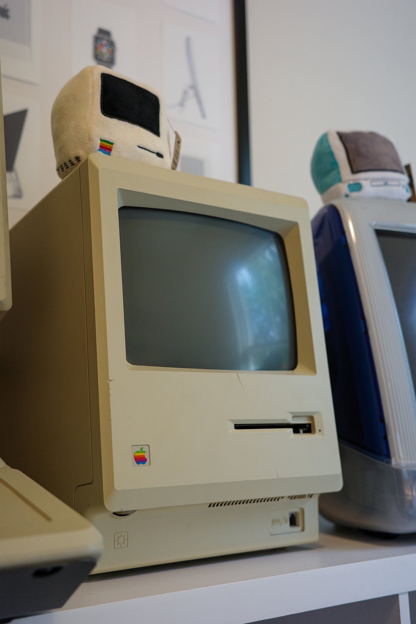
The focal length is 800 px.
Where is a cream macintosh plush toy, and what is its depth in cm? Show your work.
Pixel: (109, 119)
Endpoints: (52, 114), (166, 126)
Size in the image = sqrt((166 - 52)^2 + (126 - 114)^2) = 115 px
Physical size: about 10.6 cm
Distance from the camera = focal length * physical size / size in the image = 800 * 10.6 / 115 = 73.7 cm
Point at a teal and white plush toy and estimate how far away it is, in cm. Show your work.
Pixel: (358, 167)
Endpoints: (311, 158), (408, 178)
Size in the image = sqrt((408 - 311)^2 + (178 - 158)^2) = 99 px
Physical size: about 11.6 cm
Distance from the camera = focal length * physical size / size in the image = 800 * 11.6 / 99 = 93.7 cm
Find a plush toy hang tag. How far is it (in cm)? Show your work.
Pixel: (176, 151)
Endpoints: (174, 168), (175, 130)
Size in the image = sqrt((175 - 174)^2 + (168 - 130)^2) = 38 px
Physical size: about 3.9 cm
Distance from the camera = focal length * physical size / size in the image = 800 * 3.9 / 38 = 82.1 cm
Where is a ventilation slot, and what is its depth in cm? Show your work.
Pixel: (259, 500)
Endpoints: (208, 505), (311, 495)
Size in the image = sqrt((311 - 208)^2 + (505 - 495)^2) = 103 px
Physical size: about 9.2 cm
Distance from the camera = focal length * physical size / size in the image = 800 * 9.2 / 103 = 71.5 cm
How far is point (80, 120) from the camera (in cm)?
73.4
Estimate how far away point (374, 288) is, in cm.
80.6
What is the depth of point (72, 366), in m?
0.669
